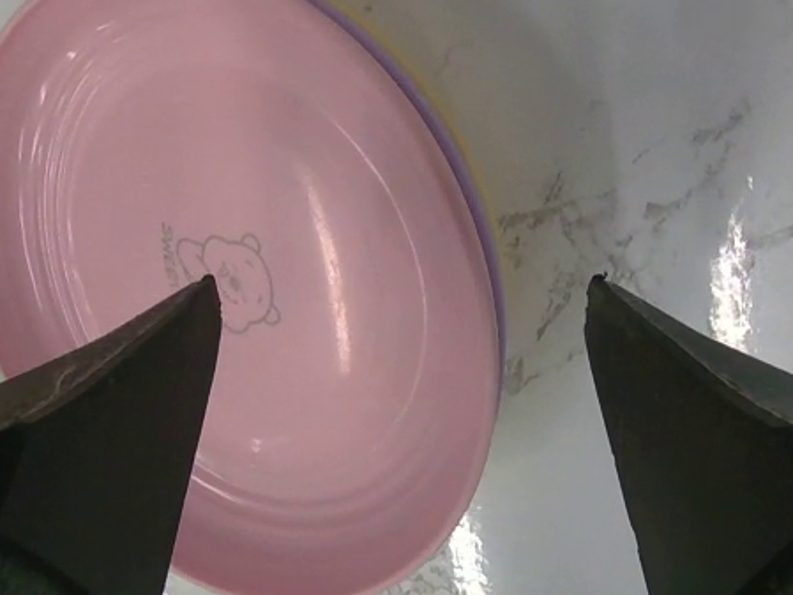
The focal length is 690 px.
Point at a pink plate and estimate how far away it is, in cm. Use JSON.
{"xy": [175, 122], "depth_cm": 22.5}
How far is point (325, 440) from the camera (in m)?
0.23
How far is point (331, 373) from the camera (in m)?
0.23
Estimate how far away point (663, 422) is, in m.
0.10
